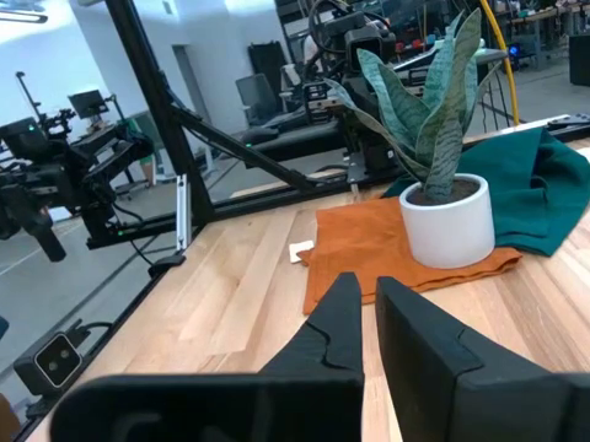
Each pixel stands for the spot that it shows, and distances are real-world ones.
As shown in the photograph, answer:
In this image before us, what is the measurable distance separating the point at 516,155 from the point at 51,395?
637mm

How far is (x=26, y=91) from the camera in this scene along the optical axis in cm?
423.9

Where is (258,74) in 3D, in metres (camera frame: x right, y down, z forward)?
(-0.400, -1.656, 4.528)

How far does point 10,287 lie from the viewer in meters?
3.482

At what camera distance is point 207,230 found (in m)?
0.782

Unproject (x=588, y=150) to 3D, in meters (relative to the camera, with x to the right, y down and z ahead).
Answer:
(0.466, -0.112, 0.597)

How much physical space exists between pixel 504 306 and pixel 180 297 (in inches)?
15.88

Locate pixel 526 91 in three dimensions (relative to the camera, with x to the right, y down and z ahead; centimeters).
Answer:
(251.8, -140.9, 414.0)

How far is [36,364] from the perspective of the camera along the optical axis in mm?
405

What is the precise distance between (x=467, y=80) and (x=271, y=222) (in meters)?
0.430

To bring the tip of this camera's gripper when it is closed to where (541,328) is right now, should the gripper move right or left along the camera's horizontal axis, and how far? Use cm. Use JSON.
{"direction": "right", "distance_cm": 18.3}

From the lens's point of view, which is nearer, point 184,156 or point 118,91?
point 184,156

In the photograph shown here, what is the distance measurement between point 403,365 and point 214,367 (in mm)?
352

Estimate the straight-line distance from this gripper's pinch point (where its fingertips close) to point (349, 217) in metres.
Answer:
0.464

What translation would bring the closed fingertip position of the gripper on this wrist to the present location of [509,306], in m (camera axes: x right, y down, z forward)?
(0.175, 0.057, 0.235)

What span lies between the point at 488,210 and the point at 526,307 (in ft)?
0.375

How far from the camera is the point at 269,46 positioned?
446.3cm

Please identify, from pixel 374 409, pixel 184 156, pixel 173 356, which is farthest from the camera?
pixel 184 156

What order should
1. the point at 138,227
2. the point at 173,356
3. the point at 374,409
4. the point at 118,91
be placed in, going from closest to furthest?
1. the point at 374,409
2. the point at 173,356
3. the point at 138,227
4. the point at 118,91

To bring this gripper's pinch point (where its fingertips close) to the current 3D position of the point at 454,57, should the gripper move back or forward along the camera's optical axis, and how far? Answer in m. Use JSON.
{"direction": "forward", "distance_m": 0.224}

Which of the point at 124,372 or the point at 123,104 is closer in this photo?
the point at 124,372

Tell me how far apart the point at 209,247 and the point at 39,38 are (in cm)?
467.5

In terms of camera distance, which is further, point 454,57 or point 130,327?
point 130,327

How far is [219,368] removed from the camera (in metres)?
0.390

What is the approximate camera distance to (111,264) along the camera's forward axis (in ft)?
10.983

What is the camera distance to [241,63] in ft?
15.575

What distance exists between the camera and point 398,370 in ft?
0.261
